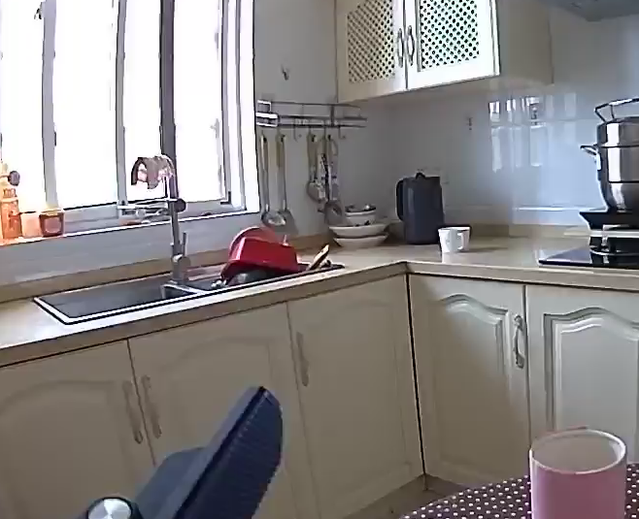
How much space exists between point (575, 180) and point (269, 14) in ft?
4.644

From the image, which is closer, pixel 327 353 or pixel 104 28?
pixel 327 353

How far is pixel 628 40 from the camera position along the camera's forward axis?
5.637ft

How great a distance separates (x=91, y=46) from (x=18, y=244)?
0.734 meters

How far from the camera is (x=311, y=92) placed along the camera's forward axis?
2486 mm

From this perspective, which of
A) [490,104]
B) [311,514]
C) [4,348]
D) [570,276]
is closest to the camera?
[4,348]

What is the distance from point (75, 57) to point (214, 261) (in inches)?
35.28

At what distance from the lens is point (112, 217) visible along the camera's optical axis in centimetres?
198.1

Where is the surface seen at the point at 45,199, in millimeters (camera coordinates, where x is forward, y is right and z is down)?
(1836, -927, -180)

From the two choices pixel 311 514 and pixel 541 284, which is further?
pixel 311 514

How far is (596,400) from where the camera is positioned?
1.310 metres

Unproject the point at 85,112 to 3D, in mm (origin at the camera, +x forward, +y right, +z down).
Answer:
(1941, -841, -487)

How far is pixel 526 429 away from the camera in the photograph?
4.953 feet

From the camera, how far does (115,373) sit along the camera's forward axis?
1270 millimetres

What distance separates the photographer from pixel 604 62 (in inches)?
71.38

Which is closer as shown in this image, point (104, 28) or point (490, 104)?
point (104, 28)

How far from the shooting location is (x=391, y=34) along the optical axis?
7.431 feet

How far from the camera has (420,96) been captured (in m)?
2.392

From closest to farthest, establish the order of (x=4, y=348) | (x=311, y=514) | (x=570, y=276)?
(x=4, y=348), (x=570, y=276), (x=311, y=514)

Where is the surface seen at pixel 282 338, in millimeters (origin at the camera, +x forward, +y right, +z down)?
(1554, -101, 203)

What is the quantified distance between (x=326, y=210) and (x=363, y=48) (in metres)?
0.706

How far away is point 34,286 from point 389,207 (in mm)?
1602

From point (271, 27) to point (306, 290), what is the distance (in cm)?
129.8
